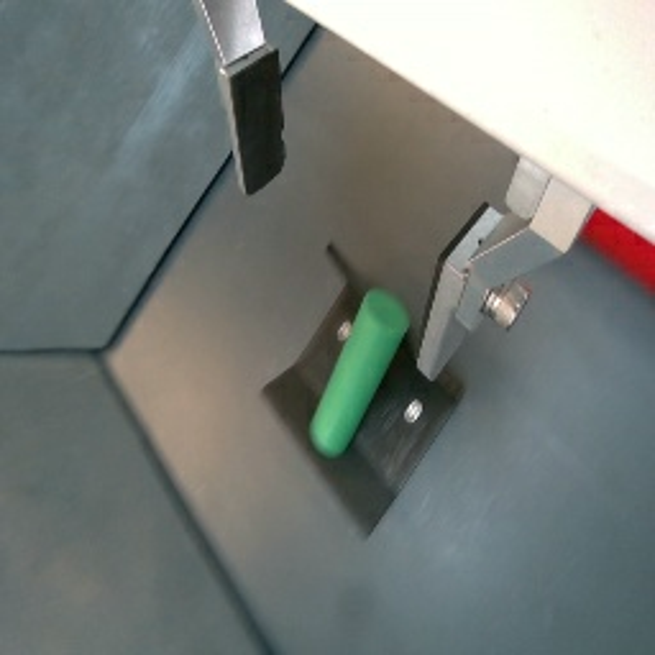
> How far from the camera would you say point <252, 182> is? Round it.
I'd estimate 16 cm.
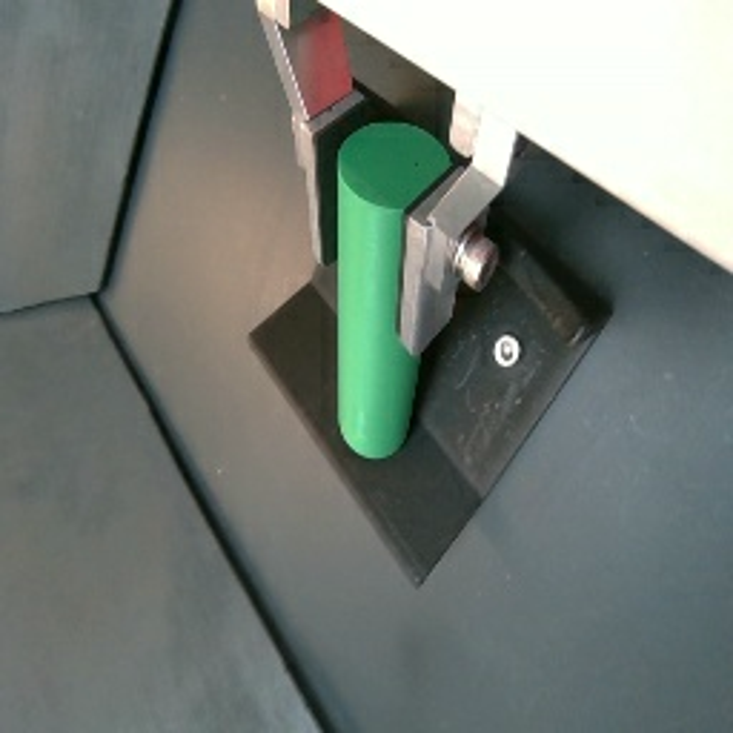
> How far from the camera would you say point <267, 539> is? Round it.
I'd estimate 28 cm.
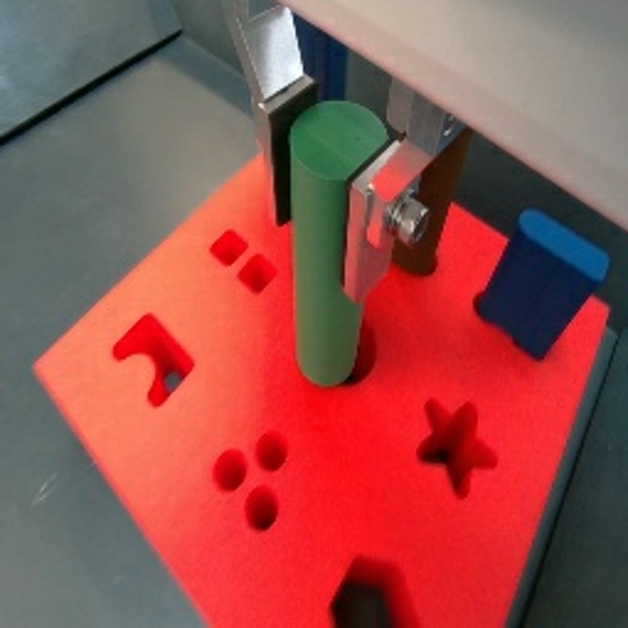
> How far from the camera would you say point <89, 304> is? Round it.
I'd estimate 28 cm.
